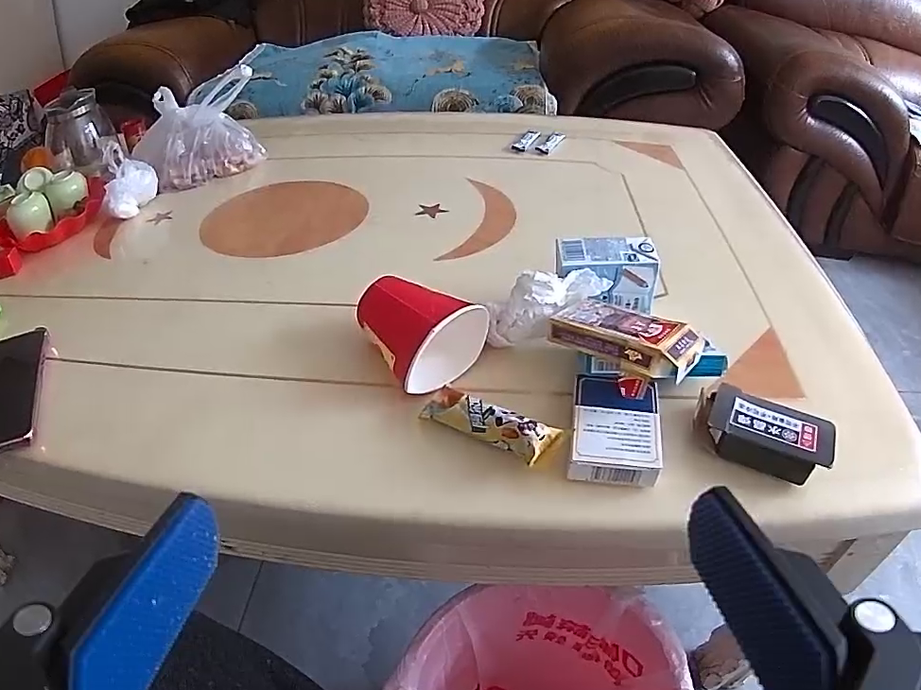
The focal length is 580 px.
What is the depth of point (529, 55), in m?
1.446
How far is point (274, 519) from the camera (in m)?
0.368
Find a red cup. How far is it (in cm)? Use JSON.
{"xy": [432, 336], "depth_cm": 41.2}
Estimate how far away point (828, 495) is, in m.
0.351
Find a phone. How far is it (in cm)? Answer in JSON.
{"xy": [1, 421], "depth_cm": 38.7}
